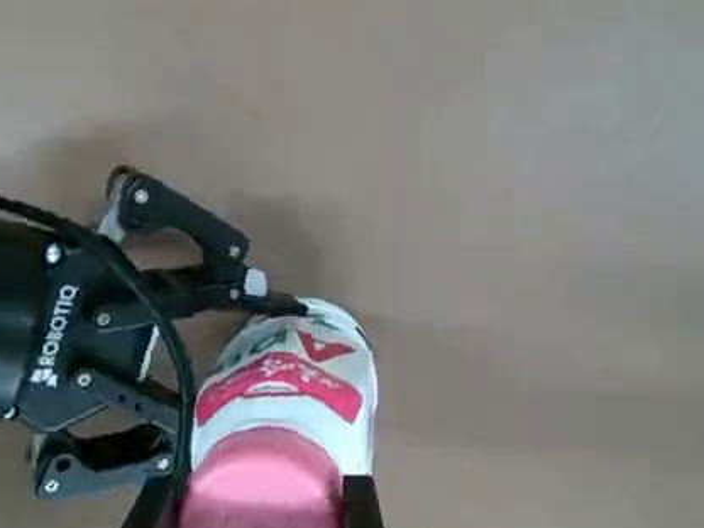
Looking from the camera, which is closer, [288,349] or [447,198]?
[288,349]

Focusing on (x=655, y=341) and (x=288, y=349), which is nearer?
(x=288, y=349)

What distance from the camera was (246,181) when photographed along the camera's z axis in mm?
334

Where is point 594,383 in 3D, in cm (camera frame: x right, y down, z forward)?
(12.5, 6.2, 34.7)

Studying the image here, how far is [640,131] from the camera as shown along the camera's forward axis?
337mm

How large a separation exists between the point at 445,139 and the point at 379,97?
39 millimetres

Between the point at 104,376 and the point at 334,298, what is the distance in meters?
0.129

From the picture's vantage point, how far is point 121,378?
10.18 inches

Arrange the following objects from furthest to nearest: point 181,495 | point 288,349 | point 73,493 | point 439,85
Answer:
point 439,85 > point 73,493 > point 288,349 > point 181,495

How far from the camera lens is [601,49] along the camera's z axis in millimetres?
333

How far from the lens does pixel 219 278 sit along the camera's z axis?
28.1 centimetres

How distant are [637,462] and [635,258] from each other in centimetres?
10.7

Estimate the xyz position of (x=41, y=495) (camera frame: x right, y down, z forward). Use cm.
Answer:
(-12.7, 9.5, 25.6)

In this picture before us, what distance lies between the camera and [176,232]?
1.095 feet

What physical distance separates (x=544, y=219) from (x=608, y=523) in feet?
0.542

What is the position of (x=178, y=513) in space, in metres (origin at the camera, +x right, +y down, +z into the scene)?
(-0.038, 0.055, 0.141)

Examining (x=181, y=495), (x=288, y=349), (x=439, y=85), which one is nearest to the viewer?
(x=181, y=495)

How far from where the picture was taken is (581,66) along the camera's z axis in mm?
334

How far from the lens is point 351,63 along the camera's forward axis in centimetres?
33.1

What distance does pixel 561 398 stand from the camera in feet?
1.140

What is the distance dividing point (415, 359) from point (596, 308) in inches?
3.76

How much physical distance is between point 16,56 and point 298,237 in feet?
0.570
